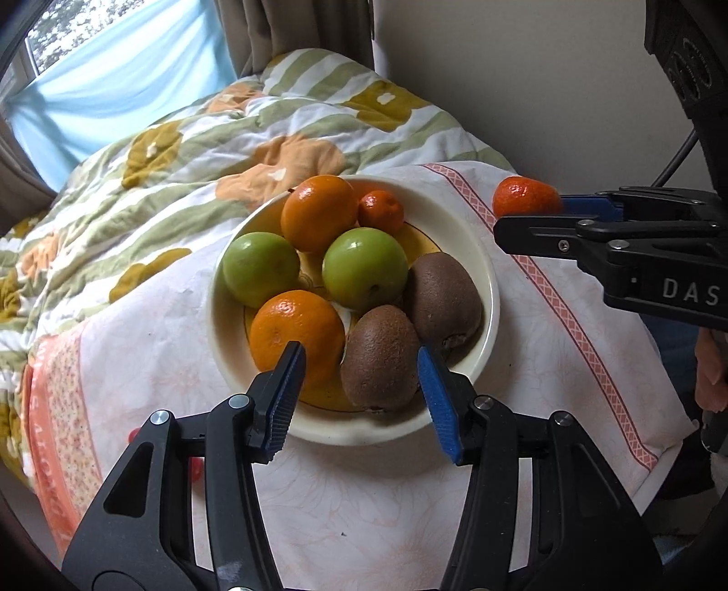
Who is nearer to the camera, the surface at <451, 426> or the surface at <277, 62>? the surface at <451, 426>
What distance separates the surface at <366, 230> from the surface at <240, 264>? 8.3 cm
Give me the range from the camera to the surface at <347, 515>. 13.2 cm
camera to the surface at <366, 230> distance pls 17.0 cm
